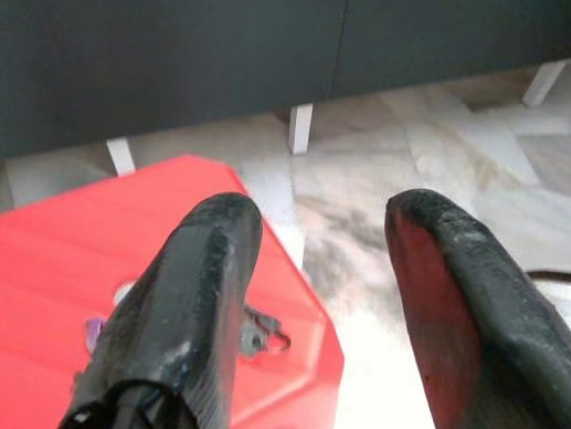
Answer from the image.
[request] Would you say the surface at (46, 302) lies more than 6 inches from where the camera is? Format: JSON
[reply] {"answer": true}
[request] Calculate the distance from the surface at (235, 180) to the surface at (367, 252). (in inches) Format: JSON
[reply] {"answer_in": 21.7}
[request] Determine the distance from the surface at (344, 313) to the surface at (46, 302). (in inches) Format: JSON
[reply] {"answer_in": 23.5}
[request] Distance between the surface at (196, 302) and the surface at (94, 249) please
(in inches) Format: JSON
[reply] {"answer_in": 15.3}
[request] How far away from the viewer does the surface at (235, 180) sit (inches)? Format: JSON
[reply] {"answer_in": 18.8}
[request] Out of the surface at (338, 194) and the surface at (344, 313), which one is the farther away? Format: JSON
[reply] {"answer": "surface at (338, 194)"}
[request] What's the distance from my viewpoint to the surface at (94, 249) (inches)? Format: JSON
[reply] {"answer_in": 16.3}
